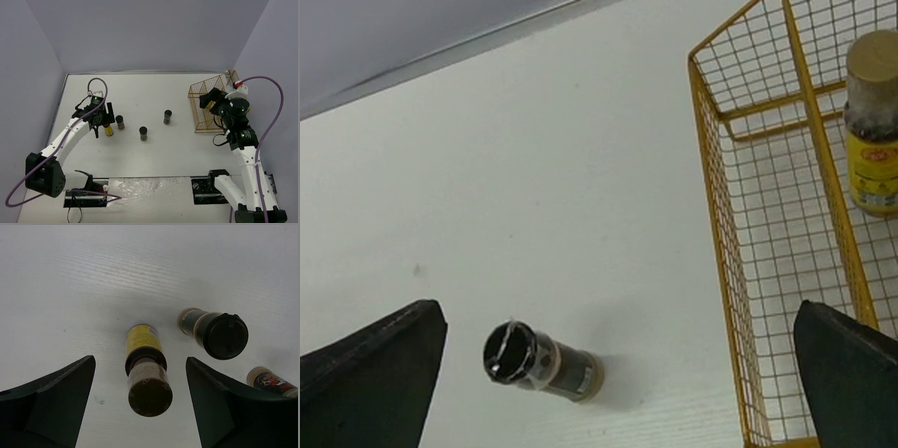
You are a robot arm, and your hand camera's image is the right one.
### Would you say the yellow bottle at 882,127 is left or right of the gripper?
Right.

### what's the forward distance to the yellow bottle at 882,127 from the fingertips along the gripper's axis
Around 5.8 inches.

